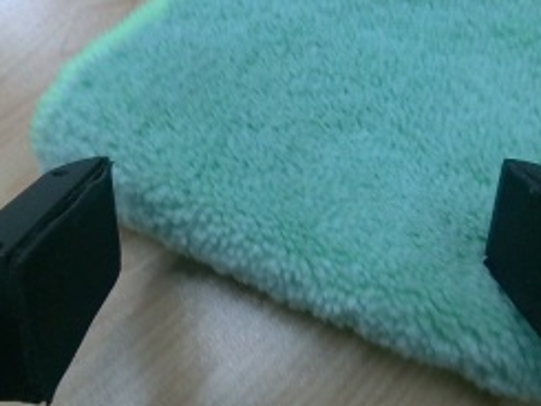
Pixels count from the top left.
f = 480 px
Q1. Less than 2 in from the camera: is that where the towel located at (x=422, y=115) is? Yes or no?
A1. No

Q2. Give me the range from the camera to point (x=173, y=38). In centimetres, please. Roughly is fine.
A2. Approx. 14 cm

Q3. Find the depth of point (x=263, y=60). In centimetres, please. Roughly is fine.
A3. Approx. 13 cm

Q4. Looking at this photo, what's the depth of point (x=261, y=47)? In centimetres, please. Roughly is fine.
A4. Approx. 13 cm

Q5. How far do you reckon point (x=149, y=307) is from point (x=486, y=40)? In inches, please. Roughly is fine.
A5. Approx. 4 in

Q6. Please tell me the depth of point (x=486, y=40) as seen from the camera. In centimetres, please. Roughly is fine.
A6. Approx. 13 cm

